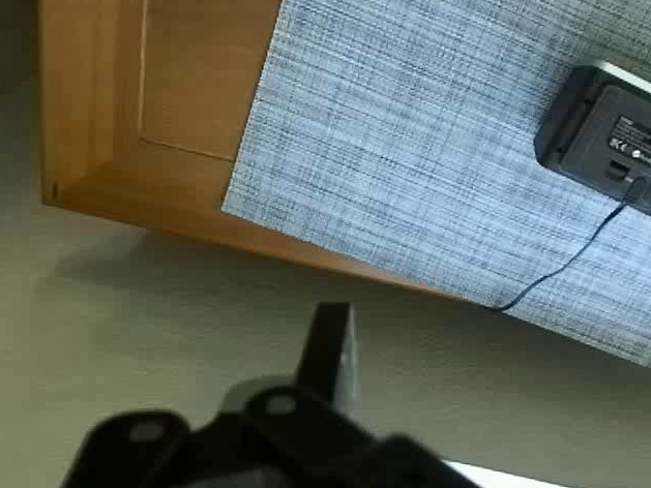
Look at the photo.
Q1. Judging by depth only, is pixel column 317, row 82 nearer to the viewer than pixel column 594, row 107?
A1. Nope

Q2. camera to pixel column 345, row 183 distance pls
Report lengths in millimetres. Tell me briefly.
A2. From the lens, pixel column 345, row 183 is about 633 mm away.

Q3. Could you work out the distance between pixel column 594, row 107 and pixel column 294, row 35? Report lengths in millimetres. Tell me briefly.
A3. Between pixel column 594, row 107 and pixel column 294, row 35, the distance is 231 mm.

